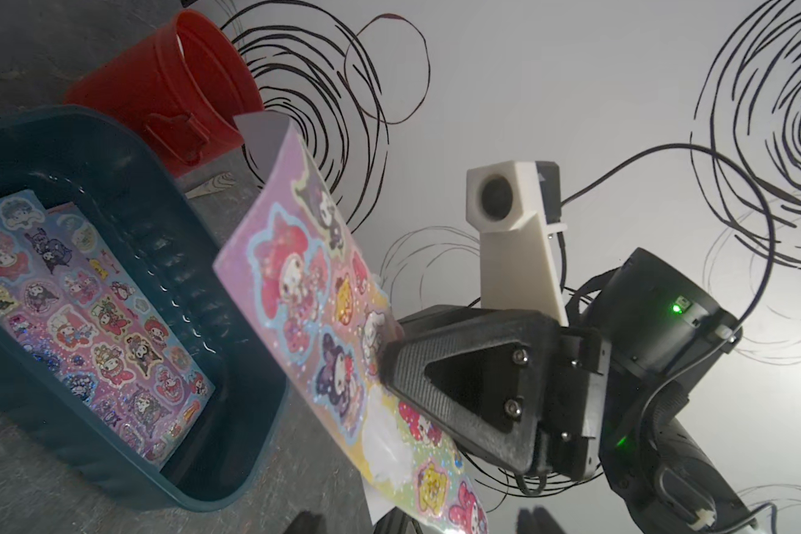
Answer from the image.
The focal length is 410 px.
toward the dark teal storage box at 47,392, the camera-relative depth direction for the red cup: closer
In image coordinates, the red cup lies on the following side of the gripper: left.
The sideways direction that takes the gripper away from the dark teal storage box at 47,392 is right.
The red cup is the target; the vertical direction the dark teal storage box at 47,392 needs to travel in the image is up.
